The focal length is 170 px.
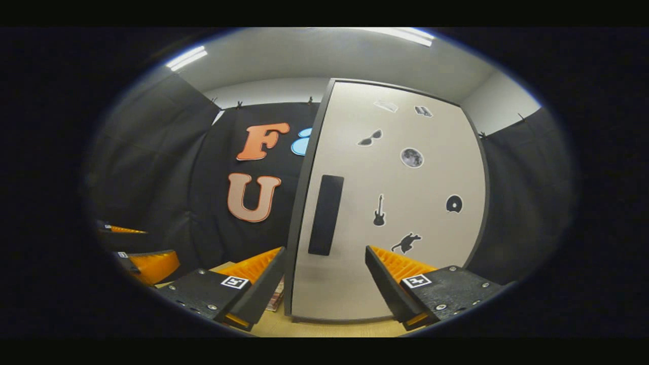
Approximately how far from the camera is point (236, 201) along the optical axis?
2.717 feet

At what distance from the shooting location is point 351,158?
0.912ft

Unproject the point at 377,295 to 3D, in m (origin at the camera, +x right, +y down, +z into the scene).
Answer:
(0.093, 0.222, 0.216)

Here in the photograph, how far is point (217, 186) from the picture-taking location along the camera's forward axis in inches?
32.96

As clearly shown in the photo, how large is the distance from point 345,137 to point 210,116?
115.8 centimetres

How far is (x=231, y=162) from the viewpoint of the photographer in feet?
2.859

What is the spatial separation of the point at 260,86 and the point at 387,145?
188.0 centimetres

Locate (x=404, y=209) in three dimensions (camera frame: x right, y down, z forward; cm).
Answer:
(13.4, 4.4, 24.6)

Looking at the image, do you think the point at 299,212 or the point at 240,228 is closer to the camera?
the point at 299,212

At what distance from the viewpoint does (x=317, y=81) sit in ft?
5.039

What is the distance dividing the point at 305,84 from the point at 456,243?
1.988m

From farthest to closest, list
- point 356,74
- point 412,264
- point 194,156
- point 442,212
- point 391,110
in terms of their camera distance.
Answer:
point 356,74 > point 194,156 > point 391,110 > point 442,212 > point 412,264

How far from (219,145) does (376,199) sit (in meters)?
1.046

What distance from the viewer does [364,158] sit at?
0.906 ft

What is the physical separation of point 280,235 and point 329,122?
70.9 cm

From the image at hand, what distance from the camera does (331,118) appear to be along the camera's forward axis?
0.309m

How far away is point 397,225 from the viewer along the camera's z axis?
0.791 ft

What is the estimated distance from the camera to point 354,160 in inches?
10.90

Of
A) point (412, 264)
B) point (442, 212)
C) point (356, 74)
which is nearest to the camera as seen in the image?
point (412, 264)

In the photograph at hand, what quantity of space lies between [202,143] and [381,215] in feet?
3.822

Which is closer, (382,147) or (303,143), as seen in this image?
(382,147)

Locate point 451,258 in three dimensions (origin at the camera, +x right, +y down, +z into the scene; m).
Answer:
(0.246, 0.160, 0.212)
